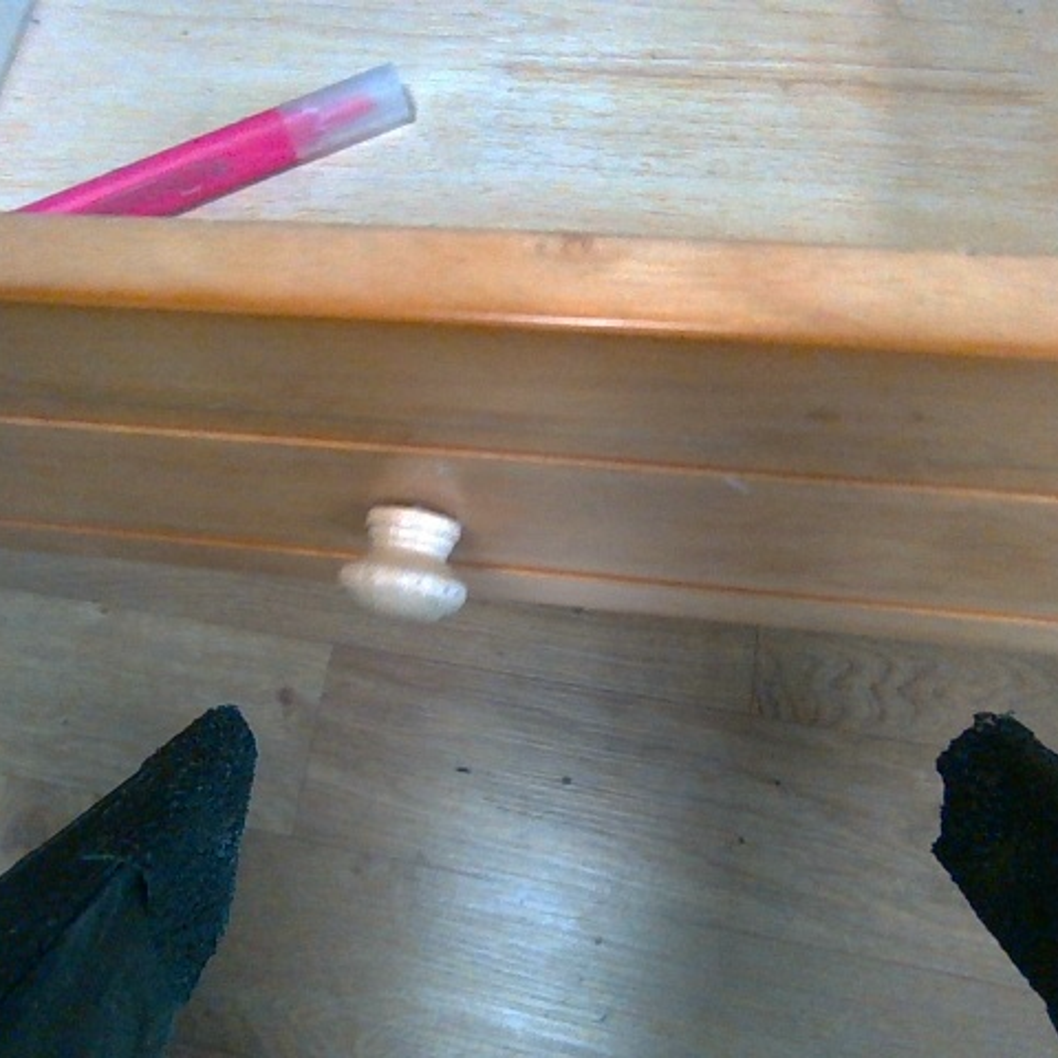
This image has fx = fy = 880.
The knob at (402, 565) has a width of 19 mm.
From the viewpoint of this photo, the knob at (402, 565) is 166 mm away.
